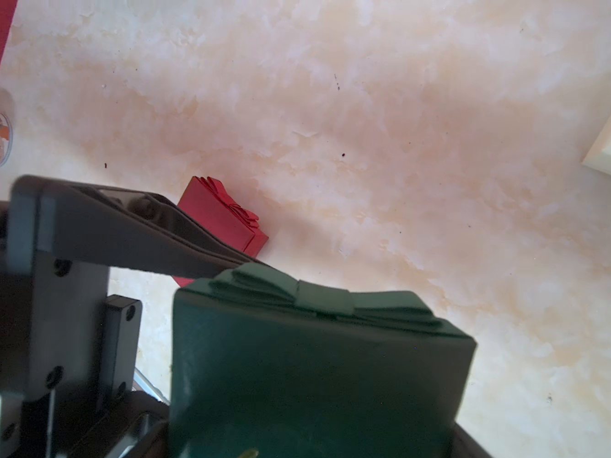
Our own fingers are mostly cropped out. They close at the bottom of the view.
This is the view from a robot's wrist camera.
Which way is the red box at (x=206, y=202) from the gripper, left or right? The red box? left.
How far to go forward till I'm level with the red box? 0.20 m in the pointing direction.
